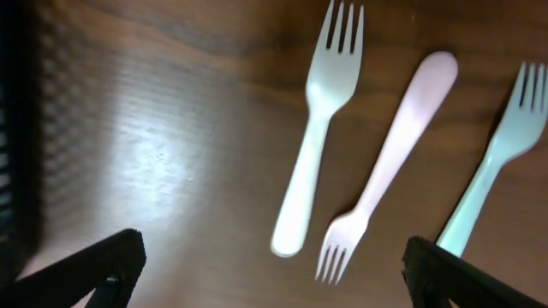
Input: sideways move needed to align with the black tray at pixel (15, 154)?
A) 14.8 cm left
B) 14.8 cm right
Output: A
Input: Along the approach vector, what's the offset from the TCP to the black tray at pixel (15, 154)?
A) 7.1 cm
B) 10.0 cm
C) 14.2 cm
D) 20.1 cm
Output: A
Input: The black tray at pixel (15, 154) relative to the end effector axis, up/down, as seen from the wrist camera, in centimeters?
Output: 0.4 cm up
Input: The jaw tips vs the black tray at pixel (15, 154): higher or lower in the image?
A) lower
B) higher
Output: A
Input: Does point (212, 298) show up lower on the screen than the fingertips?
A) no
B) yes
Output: B
